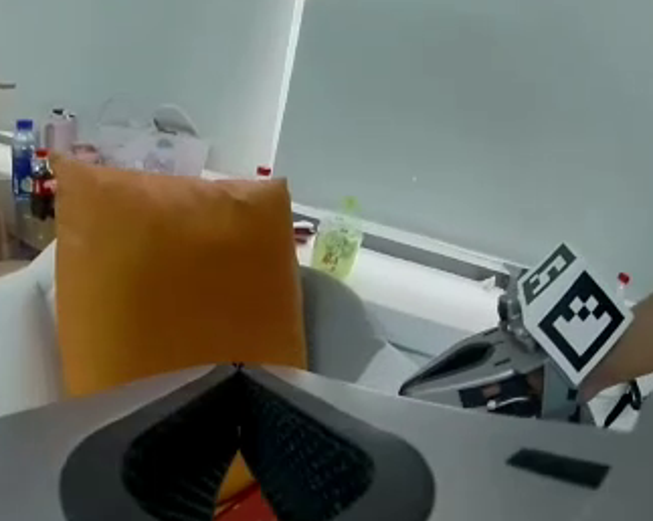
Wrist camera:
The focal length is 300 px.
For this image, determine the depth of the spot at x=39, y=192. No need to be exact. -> Roughly 17 inches.
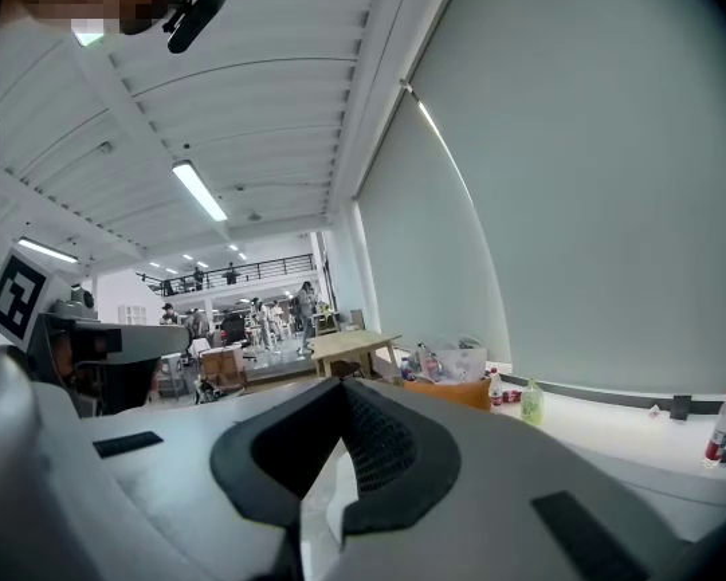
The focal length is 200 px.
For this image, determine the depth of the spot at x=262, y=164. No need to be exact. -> Roughly 77 inches.
